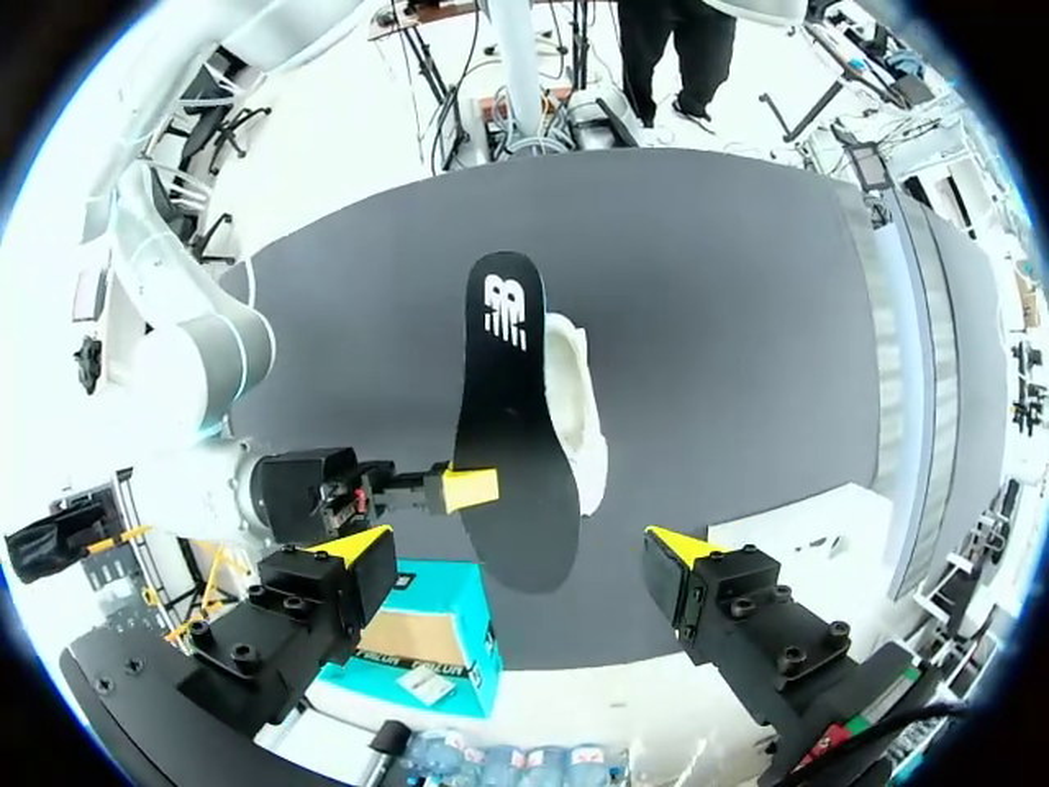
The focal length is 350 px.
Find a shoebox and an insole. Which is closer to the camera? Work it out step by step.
Shoebox: at (428, 651), depth ≈ 58.7 cm
Insole: at (522, 533), depth ≈ 24.2 cm
Comparison: 24.2 < 58.7
Closer to the camera: insole
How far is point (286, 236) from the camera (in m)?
0.560
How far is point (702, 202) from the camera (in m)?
0.470
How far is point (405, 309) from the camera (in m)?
0.540
